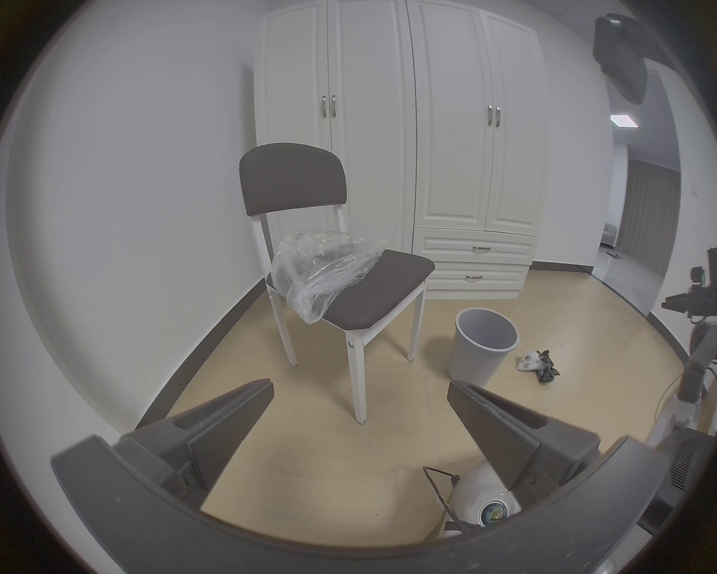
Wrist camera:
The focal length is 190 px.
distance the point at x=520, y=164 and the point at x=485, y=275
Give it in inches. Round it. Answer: 26 inches
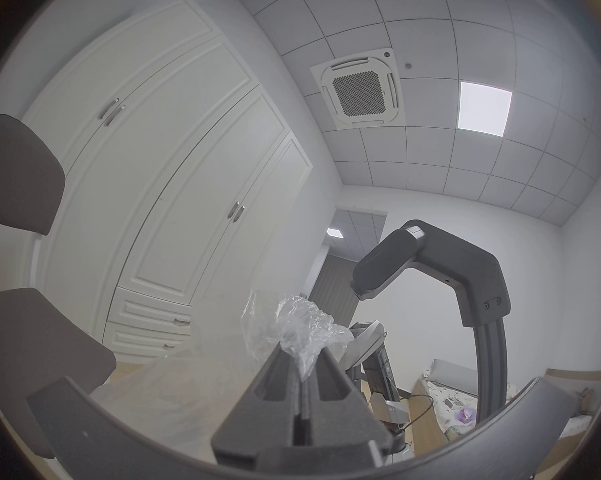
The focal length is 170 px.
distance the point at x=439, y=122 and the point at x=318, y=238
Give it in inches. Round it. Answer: 91 inches
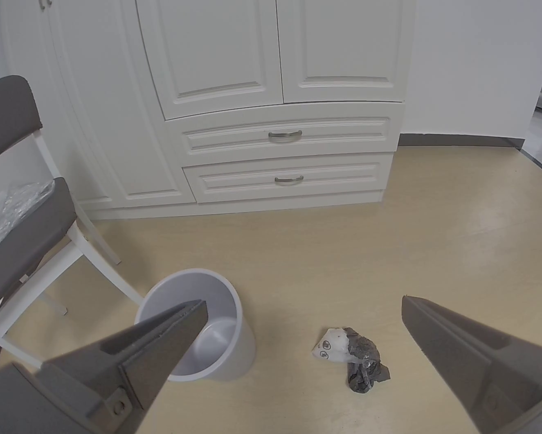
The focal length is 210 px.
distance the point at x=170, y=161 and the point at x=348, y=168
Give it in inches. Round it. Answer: 26 inches
